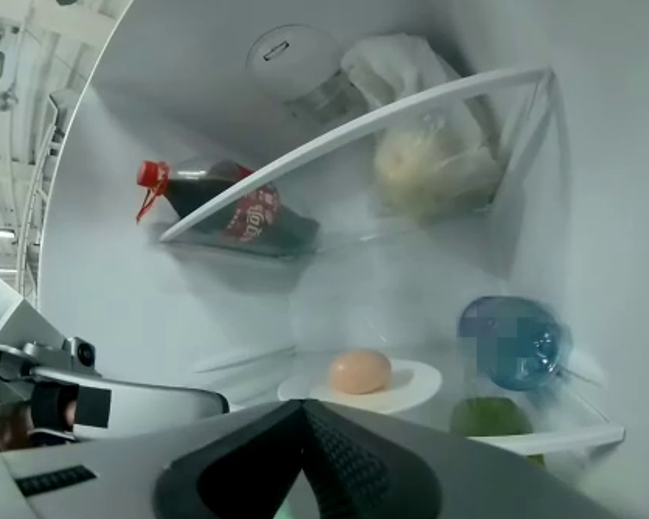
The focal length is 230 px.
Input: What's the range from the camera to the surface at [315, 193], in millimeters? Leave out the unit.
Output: 494
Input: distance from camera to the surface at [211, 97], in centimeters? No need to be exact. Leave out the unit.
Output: 30
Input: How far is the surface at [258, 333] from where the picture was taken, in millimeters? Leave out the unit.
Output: 394
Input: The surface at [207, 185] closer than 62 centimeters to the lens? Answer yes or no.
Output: Yes
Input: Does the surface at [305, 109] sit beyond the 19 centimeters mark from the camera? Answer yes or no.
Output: Yes
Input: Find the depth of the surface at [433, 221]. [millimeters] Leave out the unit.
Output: 377
